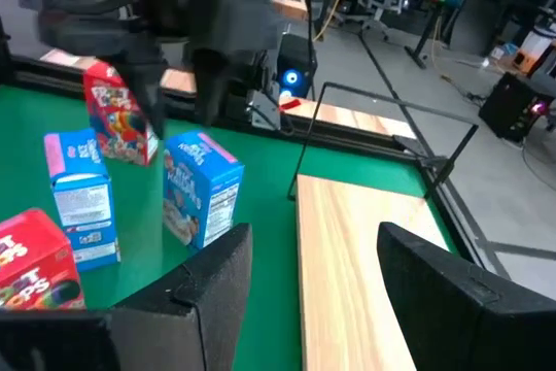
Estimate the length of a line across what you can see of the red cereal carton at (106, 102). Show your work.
Physical size ≈ 13.0 cm
Edge pixels: (88, 69), (139, 163)
Size in the image = sqrt((139 - 88)^2 + (163 - 69)^2) = 107 px
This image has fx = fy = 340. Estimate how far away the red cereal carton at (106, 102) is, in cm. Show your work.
Distance = focal length * physical size / size in the image = 340 * 13.0 / 107 = 41.3 cm
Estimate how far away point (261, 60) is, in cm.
50.4
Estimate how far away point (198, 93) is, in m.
0.311
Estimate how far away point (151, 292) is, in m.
0.063
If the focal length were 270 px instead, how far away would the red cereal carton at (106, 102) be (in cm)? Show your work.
Distance = focal length * physical size / size in the image = 270 * 13.0 / 107 = 32.8 cm
